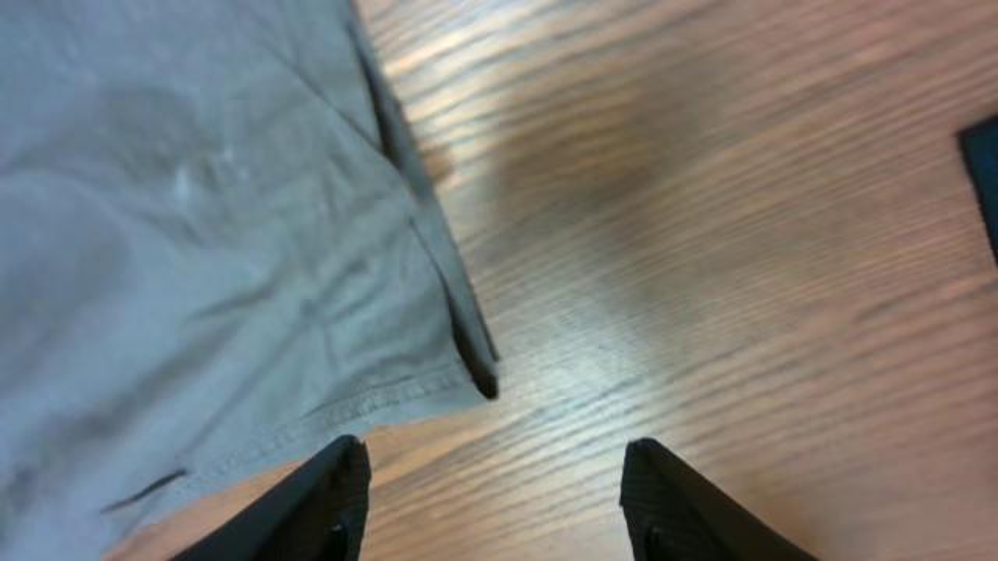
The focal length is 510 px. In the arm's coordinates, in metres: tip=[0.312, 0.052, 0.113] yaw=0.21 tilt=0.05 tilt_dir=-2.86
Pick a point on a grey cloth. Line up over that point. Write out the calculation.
Grey cloth: pixel (240, 320)
Where the gripper would land: (512, 236)
Error right in the image ~ -0.126 m
Error up in the image ~ -0.046 m
Image right, in the arm's axes = (cos(yaw), sin(yaw)) = (cos(0.21), sin(0.21)) = (0.978, 0.208)
Image up, in the arm's axes = (-sin(yaw), cos(yaw)) = (-0.208, 0.978)
Move = error right * image right + error up * image up = -0.126 * (0.978, 0.208) + (-0.046) * (-0.208, 0.978) = (-0.114, -0.071) m
Goal = tip + move = (0.312, 0.052) + (-0.114, -0.071) = (0.198, -0.019) m
Distance to move = sqrt((-0.114)**2 + (-0.071)**2) = 0.134 m
Lined up to begin with (within 0.02 m)? 0.134 >= 0.02, so no
